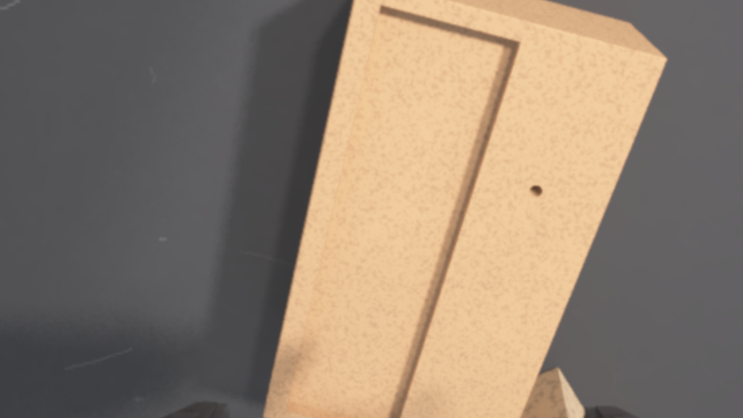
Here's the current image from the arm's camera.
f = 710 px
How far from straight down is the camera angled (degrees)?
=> 28
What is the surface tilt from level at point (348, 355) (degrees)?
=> 0
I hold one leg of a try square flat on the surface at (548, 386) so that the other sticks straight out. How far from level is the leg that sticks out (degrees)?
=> 0
